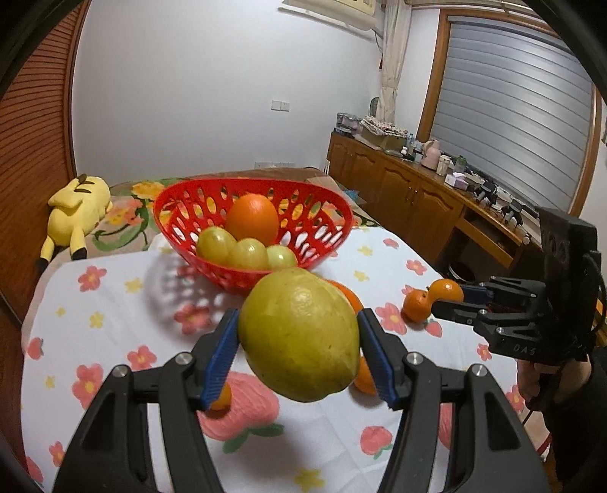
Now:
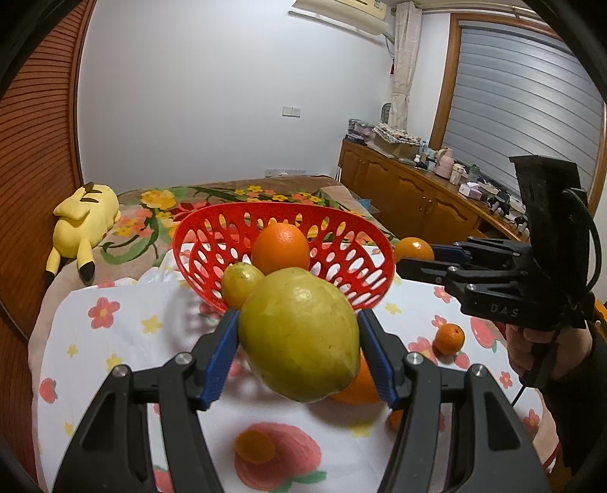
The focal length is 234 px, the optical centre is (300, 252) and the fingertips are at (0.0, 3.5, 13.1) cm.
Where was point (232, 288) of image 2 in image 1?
[204, 248]
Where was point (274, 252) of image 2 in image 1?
[244, 219]
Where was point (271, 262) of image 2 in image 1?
[242, 229]
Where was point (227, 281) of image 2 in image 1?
[200, 242]
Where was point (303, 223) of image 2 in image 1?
[275, 196]
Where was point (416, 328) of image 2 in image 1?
[384, 294]
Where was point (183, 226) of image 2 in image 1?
[163, 196]
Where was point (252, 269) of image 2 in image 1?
[223, 232]
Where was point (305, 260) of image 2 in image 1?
[274, 228]
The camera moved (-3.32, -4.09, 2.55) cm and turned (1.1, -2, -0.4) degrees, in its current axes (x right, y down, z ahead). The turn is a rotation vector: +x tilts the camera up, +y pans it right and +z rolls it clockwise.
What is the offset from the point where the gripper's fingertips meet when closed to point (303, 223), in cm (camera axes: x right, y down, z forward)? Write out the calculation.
Same point in image 1: (275, 196)
Lens distortion: small
Without the rotation = (275, 196) rotated by (-1.1, 2, 0.4) degrees = (284, 201)
Parallax in y = 201 - 223 = -22 px
Pixels from centre = 201 - 252 = -51 px
Depth = (focal length · move down - pixels from centre · move ahead) / parallax = (234 · (-4.09) - (-51) · 2.55) / (-22) = (-957.06 - (-130.05)) / (-22) = -827.01 / (-22) = 37.6 cm
Right of the camera = (x - centre x) · depth / focal length = (303 - 300) · 37.6 / 234 = 0.5 cm
Down from the camera = (y - centre y) · depth / focal length = (223 - 252) · 37.6 / 234 = -4.7 cm
Offset = (right, down, depth) - fingertips = (0.5, -4.7, 37.6) - (0.0, 3.5, 13.1) = (0.5, -8.2, 24.5) cm
If I closed now, would that point be between the fingertips? no
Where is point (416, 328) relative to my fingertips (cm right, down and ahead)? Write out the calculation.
Same point in image 1: (384, 294)
Lens distortion: too large to triangulate
Estimated depth ≈ 30.3 cm
Right of the camera ≈ 17.2 cm
Down from the camera ≈ 11.4 cm
Offset = (right, down, depth) - fingertips = (17.2, 11.4, 30.3) - (0.0, 3.5, 13.1) = (17.2, 7.9, 17.2) cm
If I closed now, would that point be between the fingertips? no
